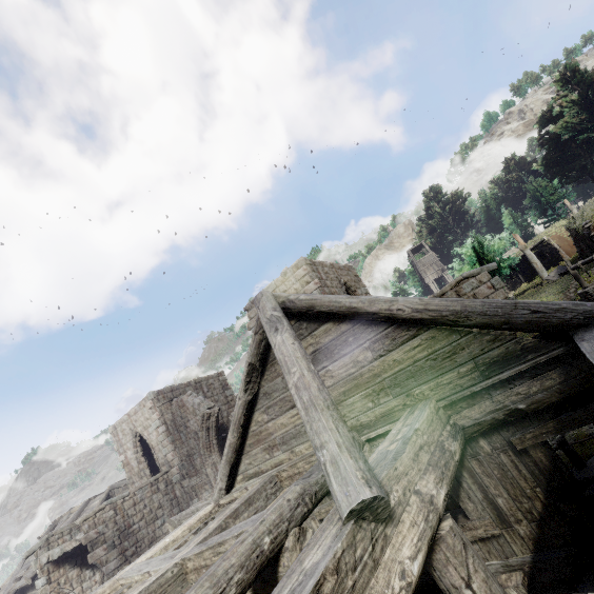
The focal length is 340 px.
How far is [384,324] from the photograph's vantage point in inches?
224

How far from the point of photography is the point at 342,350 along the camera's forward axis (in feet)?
20.3

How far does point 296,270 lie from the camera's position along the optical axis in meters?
15.6

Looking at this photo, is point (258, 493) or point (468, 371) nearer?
point (468, 371)

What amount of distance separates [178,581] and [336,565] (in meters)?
4.02

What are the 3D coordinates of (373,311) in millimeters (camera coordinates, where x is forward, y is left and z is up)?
(5617, -1298, -259)

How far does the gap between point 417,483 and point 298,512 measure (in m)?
1.67

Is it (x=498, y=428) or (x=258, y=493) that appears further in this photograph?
(x=258, y=493)

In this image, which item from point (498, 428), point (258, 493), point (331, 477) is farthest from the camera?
point (258, 493)

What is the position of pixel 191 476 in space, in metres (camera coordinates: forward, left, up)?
(19.42, 6.09, -10.47)

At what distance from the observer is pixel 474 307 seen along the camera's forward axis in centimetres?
477

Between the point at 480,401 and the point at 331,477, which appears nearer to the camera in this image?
the point at 331,477

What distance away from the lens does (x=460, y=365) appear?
16.5ft

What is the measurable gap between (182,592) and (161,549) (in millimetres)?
2186

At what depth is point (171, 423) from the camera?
66.6ft

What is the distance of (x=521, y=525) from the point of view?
5.03 meters

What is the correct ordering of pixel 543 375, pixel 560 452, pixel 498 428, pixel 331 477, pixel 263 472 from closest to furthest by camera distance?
pixel 331 477 → pixel 543 375 → pixel 498 428 → pixel 263 472 → pixel 560 452

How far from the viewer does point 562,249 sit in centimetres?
2842

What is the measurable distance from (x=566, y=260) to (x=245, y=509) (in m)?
22.3

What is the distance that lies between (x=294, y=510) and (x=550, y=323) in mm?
4157

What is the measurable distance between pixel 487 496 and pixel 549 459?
121 cm

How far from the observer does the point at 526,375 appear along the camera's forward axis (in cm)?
463

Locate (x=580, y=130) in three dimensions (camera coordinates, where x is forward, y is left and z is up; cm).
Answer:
(3442, -2962, 1727)
